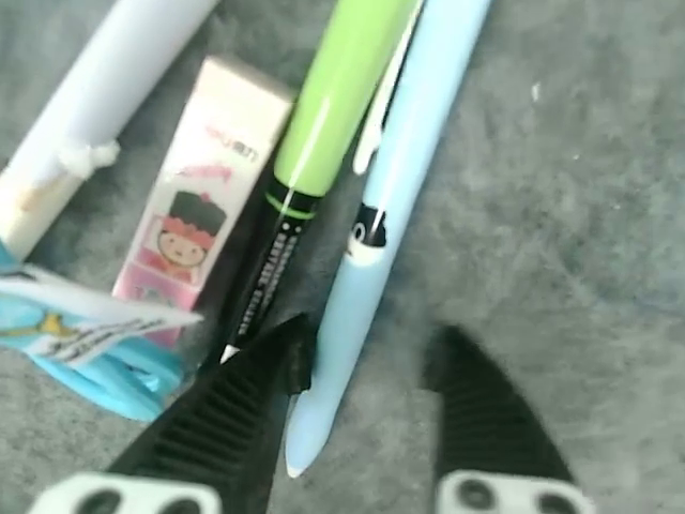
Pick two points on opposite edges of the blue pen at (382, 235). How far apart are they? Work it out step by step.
Actual size ≈ 1.1 cm
Edges: (354, 225), (401, 242)
Apparent size = sqrt((401 - 354)^2 + (242 - 225)^2) = 50 px
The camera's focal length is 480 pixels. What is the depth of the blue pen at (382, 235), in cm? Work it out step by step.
Depth = focal length * actual size / apparent size = 480 * 1.1 / 50 = 10.6 cm
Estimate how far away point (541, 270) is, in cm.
11.0
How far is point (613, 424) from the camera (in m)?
0.128
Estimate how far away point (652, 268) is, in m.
0.109
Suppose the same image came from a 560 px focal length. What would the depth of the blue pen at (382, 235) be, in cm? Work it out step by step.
Depth = focal length * actual size / apparent size = 560 * 1.1 / 50 = 12.3 cm
